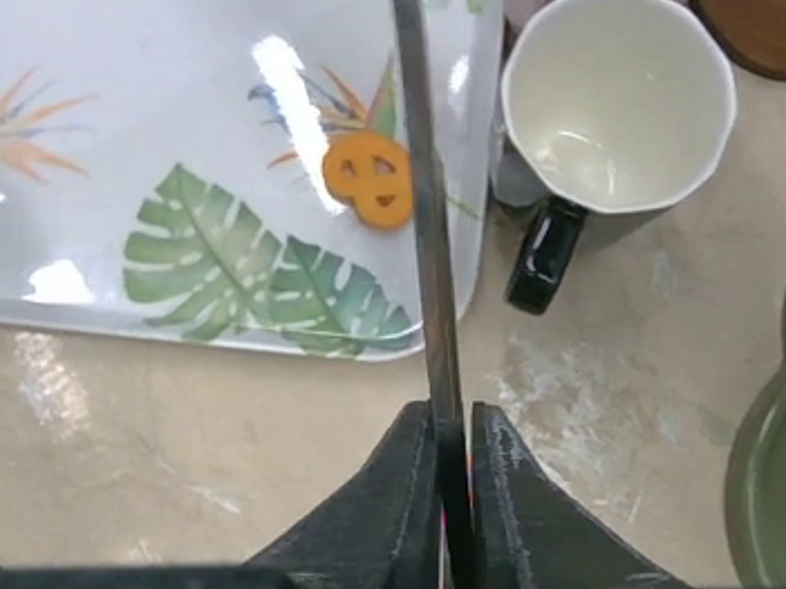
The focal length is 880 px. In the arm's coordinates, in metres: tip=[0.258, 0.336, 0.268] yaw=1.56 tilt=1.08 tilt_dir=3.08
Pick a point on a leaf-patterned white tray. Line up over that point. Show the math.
Leaf-patterned white tray: at (97, 27)
Spot straight below the gripper: (413, 468)
Error right in the picture ~ -0.149 m
Error up in the picture ~ 0.199 m
Picture right, in the arm's axes = (cos(yaw), sin(yaw)) = (cos(1.56), sin(1.56)) = (0.011, 1.000)
Picture up, in the arm's axes = (-sin(yaw), cos(yaw)) = (-1.000, 0.011)
Move = error right * picture right + error up * picture up = -0.149 * (0.011, 1.000) + 0.199 * (-1.000, 0.011) = (-0.201, -0.147) m
Target = tip + move = (0.258, 0.336) + (-0.201, -0.147) = (0.057, 0.189) m
Distance to move = sqrt((-0.201)**2 + (-0.147)**2) = 0.249 m
Lined up before moving (within 0.02 m)? 0.249 >= 0.02, so no
